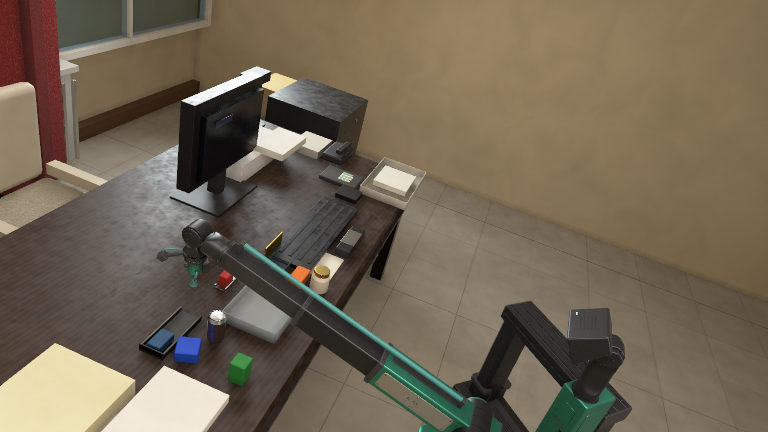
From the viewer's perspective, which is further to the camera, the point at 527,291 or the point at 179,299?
the point at 527,291

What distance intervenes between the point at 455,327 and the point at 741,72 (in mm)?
2882

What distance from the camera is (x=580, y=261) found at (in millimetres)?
4529

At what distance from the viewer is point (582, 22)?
13.769ft

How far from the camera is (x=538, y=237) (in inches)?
185.04

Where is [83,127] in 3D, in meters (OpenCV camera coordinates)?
(-2.301, -0.678, 4.161)

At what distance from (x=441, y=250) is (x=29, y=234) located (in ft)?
8.982

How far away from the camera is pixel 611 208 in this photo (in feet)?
15.646

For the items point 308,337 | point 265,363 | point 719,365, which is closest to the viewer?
point 265,363

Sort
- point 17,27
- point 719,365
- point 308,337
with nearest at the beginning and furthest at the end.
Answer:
point 308,337 < point 17,27 < point 719,365

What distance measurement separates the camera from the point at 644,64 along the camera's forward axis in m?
4.196

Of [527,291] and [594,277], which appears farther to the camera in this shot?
[594,277]

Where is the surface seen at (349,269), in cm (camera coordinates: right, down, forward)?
(-15.3, 23.8, 241.7)

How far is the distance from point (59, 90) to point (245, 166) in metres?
1.433

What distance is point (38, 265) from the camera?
6.513 ft

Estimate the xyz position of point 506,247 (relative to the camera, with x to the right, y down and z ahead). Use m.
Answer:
(0.998, 0.257, 4.425)

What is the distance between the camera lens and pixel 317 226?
2591mm

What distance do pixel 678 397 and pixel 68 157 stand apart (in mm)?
4289

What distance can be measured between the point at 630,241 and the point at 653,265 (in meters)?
0.279

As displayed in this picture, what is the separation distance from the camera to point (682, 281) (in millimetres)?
4669

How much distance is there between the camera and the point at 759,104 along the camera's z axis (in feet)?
13.398

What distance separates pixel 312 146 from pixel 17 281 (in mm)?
1724

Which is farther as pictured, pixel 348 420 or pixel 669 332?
pixel 669 332
